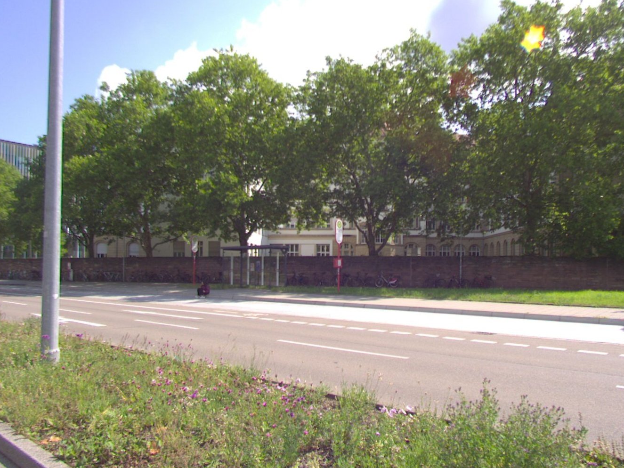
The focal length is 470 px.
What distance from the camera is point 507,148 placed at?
2867 centimetres

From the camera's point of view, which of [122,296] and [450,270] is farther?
[450,270]

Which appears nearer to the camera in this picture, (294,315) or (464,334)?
(464,334)

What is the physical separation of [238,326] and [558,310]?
9716 mm

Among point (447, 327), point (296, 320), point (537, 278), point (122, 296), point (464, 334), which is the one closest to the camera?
point (464, 334)

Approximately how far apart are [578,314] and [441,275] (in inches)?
787

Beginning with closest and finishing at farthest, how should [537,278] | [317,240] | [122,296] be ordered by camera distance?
1. [122,296]
2. [537,278]
3. [317,240]

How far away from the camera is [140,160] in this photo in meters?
34.7

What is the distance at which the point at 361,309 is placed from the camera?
17.8m

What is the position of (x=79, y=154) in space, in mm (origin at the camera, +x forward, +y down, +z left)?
(37778, -5987, 18030)

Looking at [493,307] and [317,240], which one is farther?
[317,240]

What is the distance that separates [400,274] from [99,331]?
25559 millimetres

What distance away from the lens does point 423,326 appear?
41.8 ft

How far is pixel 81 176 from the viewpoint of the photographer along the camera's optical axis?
3504cm

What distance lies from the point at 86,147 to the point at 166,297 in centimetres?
1726

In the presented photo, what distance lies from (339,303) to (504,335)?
8595 millimetres

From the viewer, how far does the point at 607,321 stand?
12.2m

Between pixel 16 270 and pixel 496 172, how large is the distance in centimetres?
5047

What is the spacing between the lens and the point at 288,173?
1206 inches

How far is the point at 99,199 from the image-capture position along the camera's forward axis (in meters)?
35.3

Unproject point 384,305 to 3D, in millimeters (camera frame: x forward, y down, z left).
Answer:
(17522, 2621, -2739)

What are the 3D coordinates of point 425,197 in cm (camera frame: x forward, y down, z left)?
(2781, -213, -684)

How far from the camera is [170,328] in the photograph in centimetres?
1193
